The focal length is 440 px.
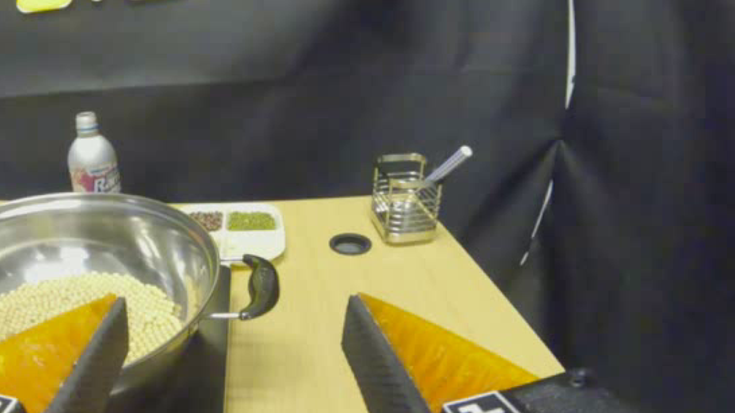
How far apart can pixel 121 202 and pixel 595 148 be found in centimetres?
82.1

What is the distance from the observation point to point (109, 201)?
36.4 cm

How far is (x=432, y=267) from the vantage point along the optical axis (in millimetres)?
521

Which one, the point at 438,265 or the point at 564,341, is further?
the point at 564,341

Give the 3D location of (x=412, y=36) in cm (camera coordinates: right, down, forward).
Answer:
(9.6, -33.5, 72.2)

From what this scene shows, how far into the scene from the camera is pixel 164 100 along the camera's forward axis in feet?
2.177

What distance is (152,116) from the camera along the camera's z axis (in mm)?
669

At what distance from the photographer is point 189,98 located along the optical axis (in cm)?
67.5

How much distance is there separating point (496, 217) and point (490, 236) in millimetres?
53

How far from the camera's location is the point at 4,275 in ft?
0.981

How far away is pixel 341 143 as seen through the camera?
784mm

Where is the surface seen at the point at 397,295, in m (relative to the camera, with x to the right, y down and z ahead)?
(0.037, 0.109, 0.464)

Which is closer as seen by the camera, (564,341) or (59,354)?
(59,354)

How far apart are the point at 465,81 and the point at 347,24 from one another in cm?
25.2

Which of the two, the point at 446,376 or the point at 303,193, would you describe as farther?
the point at 303,193

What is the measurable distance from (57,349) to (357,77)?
28.14 inches

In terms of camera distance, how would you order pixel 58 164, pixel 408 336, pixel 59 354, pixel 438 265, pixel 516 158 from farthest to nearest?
pixel 516 158, pixel 58 164, pixel 438 265, pixel 408 336, pixel 59 354

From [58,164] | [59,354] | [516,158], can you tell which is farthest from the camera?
[516,158]

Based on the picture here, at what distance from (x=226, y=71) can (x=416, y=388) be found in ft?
2.294

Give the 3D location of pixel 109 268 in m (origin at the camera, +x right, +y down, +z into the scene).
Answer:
(-0.237, 0.076, 0.354)

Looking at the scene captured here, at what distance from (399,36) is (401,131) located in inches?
7.70

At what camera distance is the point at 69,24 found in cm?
55.2

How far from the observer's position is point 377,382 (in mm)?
118
